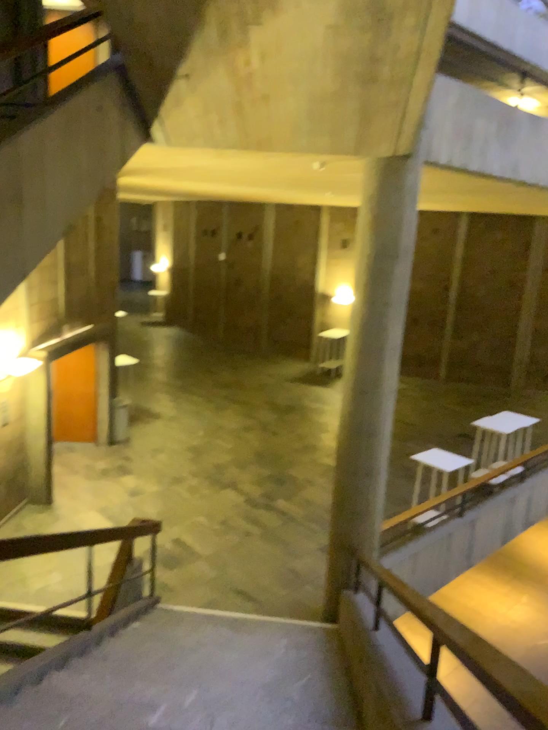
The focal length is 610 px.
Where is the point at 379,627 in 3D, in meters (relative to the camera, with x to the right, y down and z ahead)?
(0.62, 1.58, 3.57)

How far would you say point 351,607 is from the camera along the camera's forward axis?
441cm

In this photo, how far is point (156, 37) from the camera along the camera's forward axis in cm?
422

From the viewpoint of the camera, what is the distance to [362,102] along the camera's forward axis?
4.68 metres

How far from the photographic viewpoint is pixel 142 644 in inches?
171

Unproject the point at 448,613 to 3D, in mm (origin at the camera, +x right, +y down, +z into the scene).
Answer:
(600, 878, 2096)

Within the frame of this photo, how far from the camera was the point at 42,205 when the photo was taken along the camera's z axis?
371cm

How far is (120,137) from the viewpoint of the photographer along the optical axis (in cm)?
475

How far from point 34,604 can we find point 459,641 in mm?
2913

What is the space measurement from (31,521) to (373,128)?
154 inches

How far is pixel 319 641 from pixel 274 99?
4.33 metres

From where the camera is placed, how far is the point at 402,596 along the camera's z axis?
262 cm

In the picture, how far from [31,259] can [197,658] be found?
9.51ft

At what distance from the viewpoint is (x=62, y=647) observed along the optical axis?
388cm

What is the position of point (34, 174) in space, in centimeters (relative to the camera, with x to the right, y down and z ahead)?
(-139, -107, 357)

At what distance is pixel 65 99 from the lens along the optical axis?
3.92 m
